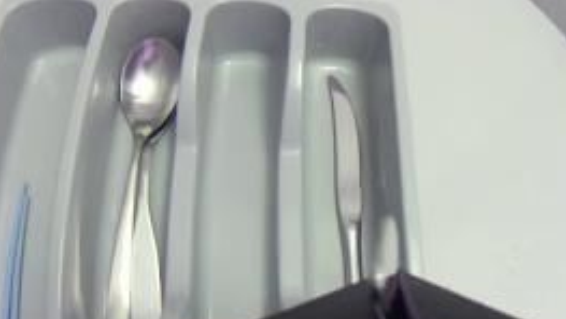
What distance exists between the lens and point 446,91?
0.362m

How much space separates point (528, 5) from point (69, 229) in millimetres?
432

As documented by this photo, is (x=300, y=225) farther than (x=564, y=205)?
No

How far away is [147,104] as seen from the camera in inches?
12.42

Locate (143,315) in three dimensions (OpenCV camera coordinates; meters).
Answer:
(-0.087, 0.091, 0.276)

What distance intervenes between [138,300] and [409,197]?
0.565ft

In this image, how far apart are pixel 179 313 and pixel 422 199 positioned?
17.7 cm

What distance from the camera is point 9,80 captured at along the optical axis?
0.309 meters

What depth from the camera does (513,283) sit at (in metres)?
0.299

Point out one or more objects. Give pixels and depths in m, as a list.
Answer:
- spoon (140, 145): 0.316 m
- knife (349, 190): 0.314 m

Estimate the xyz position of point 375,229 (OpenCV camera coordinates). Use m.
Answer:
(0.056, 0.043, 0.296)

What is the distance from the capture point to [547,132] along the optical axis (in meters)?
0.353

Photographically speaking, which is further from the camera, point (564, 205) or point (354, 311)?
point (564, 205)

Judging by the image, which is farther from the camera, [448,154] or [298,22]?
[448,154]

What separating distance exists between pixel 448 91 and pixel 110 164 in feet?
0.836

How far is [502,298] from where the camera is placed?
0.968 ft

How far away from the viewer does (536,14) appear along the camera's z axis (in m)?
0.412

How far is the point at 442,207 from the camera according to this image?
321 millimetres
